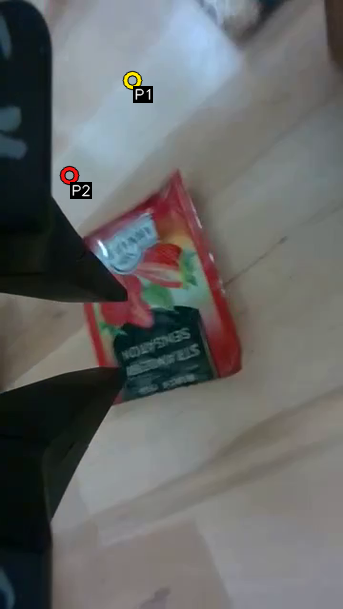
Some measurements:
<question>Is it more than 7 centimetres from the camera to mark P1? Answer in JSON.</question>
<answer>{"value": true}</answer>
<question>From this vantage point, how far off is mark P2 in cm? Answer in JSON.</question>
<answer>{"value_cm": 15.3}</answer>
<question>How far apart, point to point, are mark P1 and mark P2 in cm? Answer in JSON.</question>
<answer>{"value_cm": 5.2}</answer>
